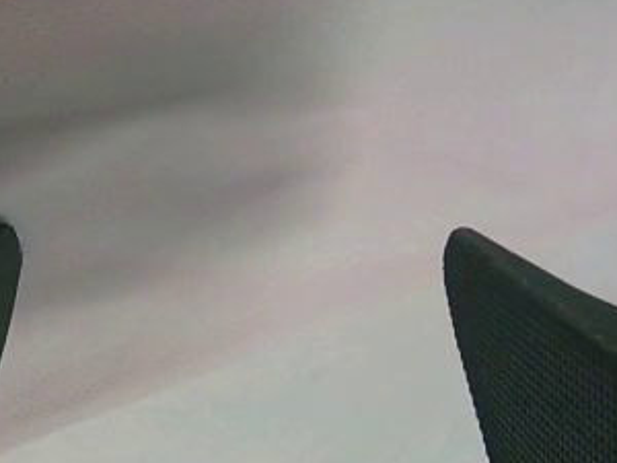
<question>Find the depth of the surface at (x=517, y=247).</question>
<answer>Judging by eye, the surface at (x=517, y=247) is 0.245 m from the camera.</answer>
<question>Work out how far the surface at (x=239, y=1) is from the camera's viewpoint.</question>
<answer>Measured from the camera, the surface at (x=239, y=1) is 0.133 m away.</answer>
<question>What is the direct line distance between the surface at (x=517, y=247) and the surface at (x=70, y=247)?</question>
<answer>The segment joining the surface at (x=517, y=247) and the surface at (x=70, y=247) has a length of 0.141 m.</answer>
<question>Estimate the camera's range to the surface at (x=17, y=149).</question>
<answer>The surface at (x=17, y=149) has a depth from the camera of 0.131 m.</answer>
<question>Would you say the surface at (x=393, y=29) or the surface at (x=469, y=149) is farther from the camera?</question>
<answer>Measured from the camera, the farther of the surface at (x=393, y=29) and the surface at (x=469, y=149) is the surface at (x=469, y=149).</answer>
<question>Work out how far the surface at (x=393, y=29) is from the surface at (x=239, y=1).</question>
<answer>The estimated distance from the surface at (x=239, y=1) to the surface at (x=393, y=29) is 0.037 m.</answer>
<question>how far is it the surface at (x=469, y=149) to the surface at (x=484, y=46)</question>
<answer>A straight line from the surface at (x=469, y=149) to the surface at (x=484, y=46) would be 0.030 m long.</answer>
